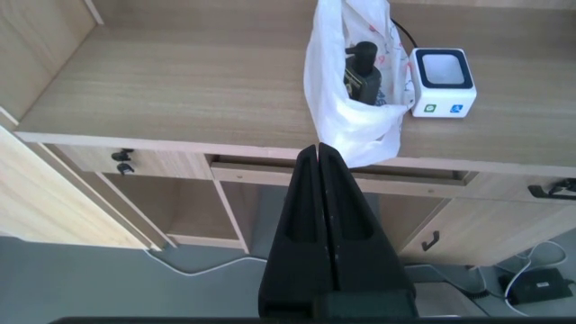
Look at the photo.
Looking at this photo, is the point at (200, 234) or the point at (422, 207) farther from where the picture was taken?
Answer: point at (200, 234)
From this vantage point, how far off is the point at (451, 85)? Use centimeters. Leave out the unit.
Answer: 49
Determine whether the point at (171, 227) is positioned at a distance of less than 260 centimetres from the camera. True or false?
Answer: true
How far is the point at (430, 202) from where the picture was taken? Use centimeters. Leave out the unit.
Answer: 71
How much further from the camera does the point at (499, 16) appear to be than the point at (496, 112)? Use centimeters. Leave out the unit.
Answer: 19
